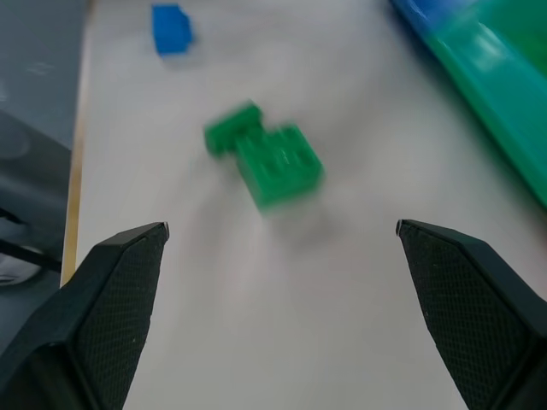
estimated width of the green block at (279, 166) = 0.036 meters.
